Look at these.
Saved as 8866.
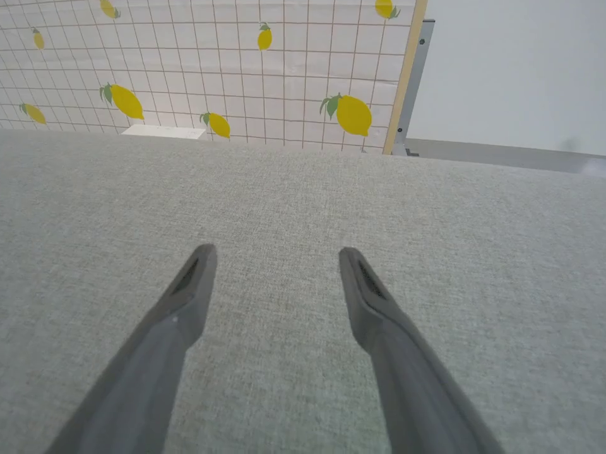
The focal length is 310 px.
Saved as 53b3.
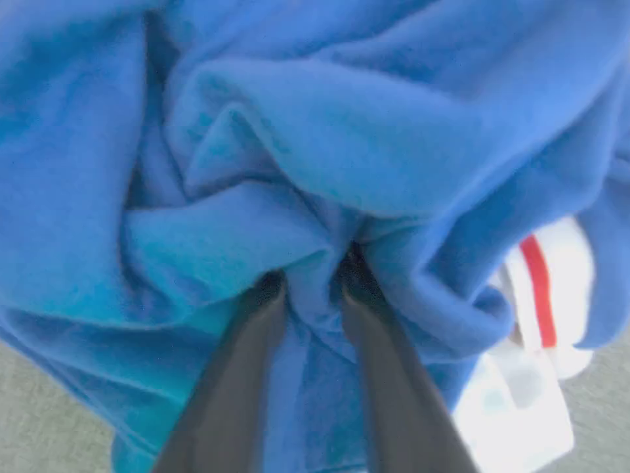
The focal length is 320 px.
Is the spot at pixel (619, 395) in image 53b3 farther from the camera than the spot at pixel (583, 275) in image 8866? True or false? false
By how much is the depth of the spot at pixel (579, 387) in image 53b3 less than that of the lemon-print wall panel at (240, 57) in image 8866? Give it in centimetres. 54.9
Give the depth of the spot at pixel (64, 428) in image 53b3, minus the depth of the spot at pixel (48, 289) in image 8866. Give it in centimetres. -2.5
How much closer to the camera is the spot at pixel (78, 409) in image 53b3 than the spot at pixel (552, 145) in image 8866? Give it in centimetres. 77.4
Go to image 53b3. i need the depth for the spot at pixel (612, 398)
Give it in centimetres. 11.6
